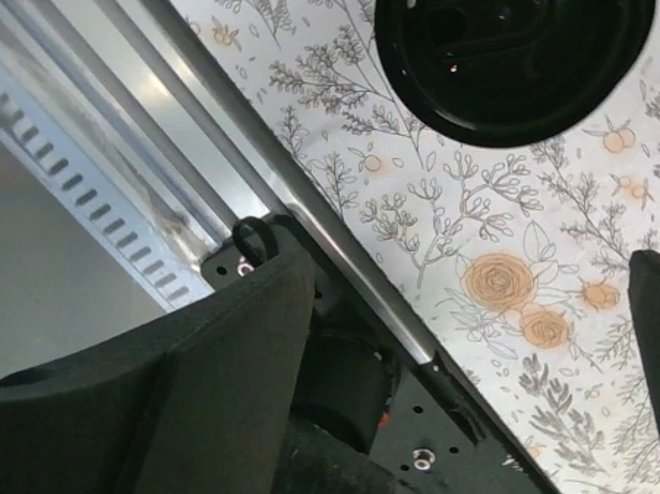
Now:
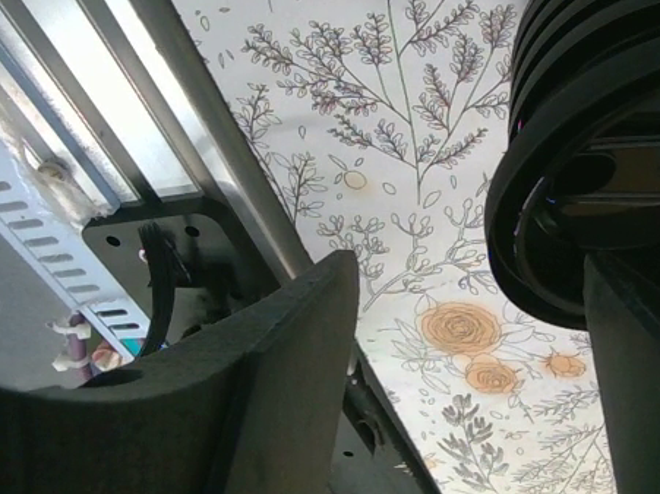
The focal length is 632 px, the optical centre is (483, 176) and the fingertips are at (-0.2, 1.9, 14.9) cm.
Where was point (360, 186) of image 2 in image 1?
[378, 167]
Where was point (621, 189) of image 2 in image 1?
[482, 33]
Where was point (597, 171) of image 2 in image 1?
[454, 22]
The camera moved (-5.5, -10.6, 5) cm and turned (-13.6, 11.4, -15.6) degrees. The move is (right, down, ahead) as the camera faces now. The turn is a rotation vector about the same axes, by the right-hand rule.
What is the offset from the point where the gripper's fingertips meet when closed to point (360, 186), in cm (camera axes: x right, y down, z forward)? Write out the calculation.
In image 1: (378, 167)
Lens distortion: small
Corrected for the turn = (378, 167) rotated by (13.6, -11.4, 15.6) degrees = (265, -39)
Disparity in y = -39 - 186 = -225 px
Pixels from centre = -39 - 176 = -215 px
Depth = (focal length × move down - pixels from centre × move ahead) / disparity = (632 × (-10.6) - (-215) × 5) / (-225) = (-6699.2 - (-1075)) / (-225) = -5624.2 / (-225) = 25.0 cm
Right of the camera = (x - centre x) × depth / focal length = (360 - 483) × 25.0 / 632 = -4.9 cm
Down from the camera = (y - centre y) × depth / focal length = (186 - 176) × 25.0 / 632 = 0.4 cm
Offset = (right, down, depth) - fingertips = (-4.9, 0.4, 25.0) - (-0.2, 1.9, 14.9) = (-4.7, -1.5, 10.1) cm
If I closed now, would that point be between the fingertips? no
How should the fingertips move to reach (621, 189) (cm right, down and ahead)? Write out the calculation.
In image 1: (482, 33)
Lens distortion: small
Corrected for the turn = (482, 33) rotated by (13.6, -11.4, 15.6) degrees = (415, -151)
Disparity in y = -151 - 189 = -340 px
Pixels from centre = -151 - 176 = -327 px
Depth = (focal length × move down - pixels from centre × move ahead) / disparity = (632 × (-10.6) - (-327) × 5) / (-340) = (-6699.2 - (-1635)) / (-340) = -5064.2 / (-340) = 14.9 cm
Right of the camera = (x - centre x) × depth / focal length = (621 - 483) × 14.9 / 632 = 3.3 cm
Down from the camera = (y - centre y) × depth / focal length = (189 - 176) × 14.9 / 632 = 0.3 cm
Offset = (right, down, depth) - fingertips = (3.3, 0.3, 14.9) - (-0.2, 1.9, 14.9) = (3.5, -1.6, 0.0) cm
If I closed now, would that point be between the fingertips? maybe
